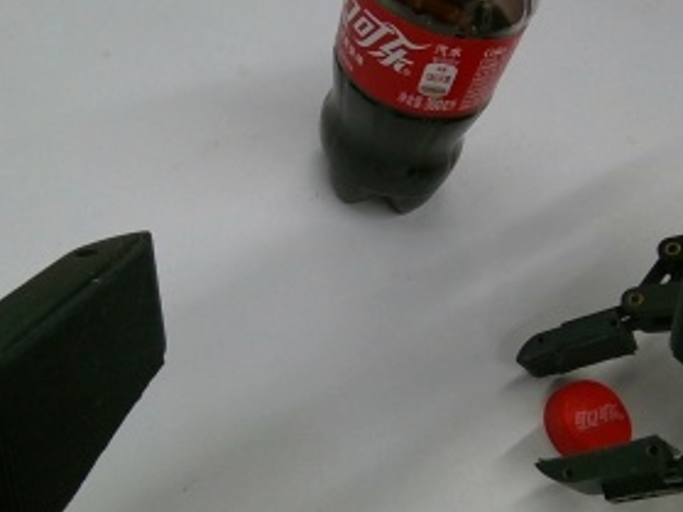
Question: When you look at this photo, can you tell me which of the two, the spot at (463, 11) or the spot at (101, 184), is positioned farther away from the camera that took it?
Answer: The spot at (101, 184)

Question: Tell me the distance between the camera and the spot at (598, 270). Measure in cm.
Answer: 24.1cm

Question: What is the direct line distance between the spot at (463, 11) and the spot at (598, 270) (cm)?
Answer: 14.7cm

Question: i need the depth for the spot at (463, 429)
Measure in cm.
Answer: 19.5cm

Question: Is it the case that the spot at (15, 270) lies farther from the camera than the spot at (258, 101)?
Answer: No

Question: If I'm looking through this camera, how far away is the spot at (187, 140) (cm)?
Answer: 24.1cm

